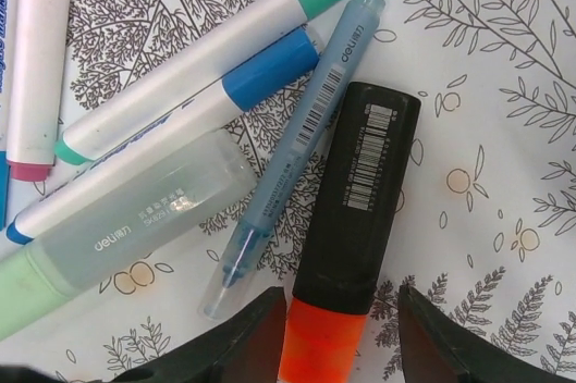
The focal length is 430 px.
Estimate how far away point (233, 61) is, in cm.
13.6
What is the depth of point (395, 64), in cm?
13.9
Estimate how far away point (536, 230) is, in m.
0.151
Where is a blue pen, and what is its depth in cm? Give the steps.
Location: (357, 26)
Edge pixels: (276, 147), (306, 162)
Size in the image = √((306 - 276)² + (162 - 147)²) = 34 px
Actual size ≈ 1.1 cm
Depth = focal length × actual size / size in the image = 430 × 1.1 / 34 = 13.9 cm
